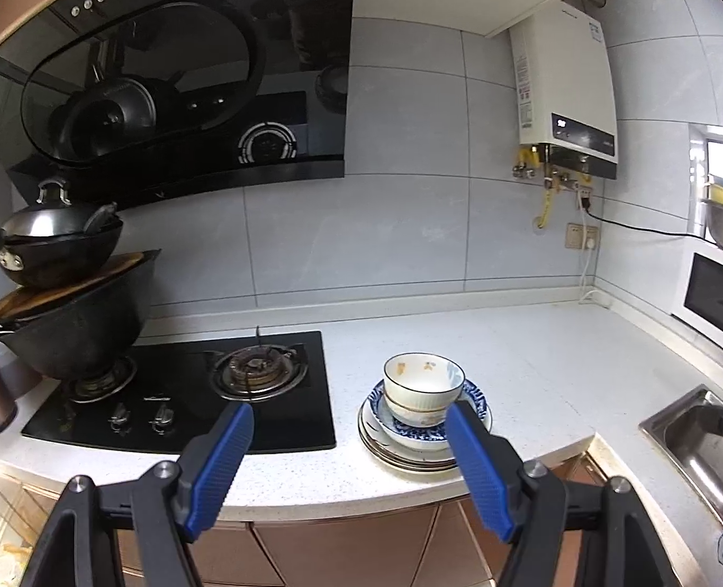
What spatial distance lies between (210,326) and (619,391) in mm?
993

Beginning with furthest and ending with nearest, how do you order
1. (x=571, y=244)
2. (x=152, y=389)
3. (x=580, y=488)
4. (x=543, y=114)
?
1. (x=571, y=244)
2. (x=543, y=114)
3. (x=152, y=389)
4. (x=580, y=488)

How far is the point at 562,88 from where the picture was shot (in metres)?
0.600

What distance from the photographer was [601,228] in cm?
91.4

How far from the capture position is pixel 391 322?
838 millimetres

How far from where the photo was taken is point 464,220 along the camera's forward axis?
83.5cm

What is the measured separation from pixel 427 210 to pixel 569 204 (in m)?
0.505

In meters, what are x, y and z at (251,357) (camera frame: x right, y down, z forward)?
(-0.225, 0.130, 0.631)

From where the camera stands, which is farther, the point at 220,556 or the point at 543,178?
the point at 543,178

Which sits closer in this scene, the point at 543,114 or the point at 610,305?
the point at 543,114

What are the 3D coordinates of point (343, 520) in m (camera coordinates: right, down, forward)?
(-0.023, 0.318, 0.376)

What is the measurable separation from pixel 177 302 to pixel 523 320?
95.0 centimetres

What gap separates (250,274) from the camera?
2.593 ft

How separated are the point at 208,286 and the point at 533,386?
791 mm

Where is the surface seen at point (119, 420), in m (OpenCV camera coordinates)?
(-0.425, 0.216, 0.423)

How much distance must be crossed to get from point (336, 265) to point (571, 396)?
62.0 cm

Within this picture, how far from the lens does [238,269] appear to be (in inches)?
30.74

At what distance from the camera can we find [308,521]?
1.206 ft

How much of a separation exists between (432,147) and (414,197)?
0.462 feet

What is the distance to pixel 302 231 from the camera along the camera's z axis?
2.548 ft

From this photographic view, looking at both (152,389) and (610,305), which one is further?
(610,305)

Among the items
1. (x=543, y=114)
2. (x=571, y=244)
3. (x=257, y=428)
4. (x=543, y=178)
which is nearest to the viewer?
(x=257, y=428)

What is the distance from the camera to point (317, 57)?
18.33 inches
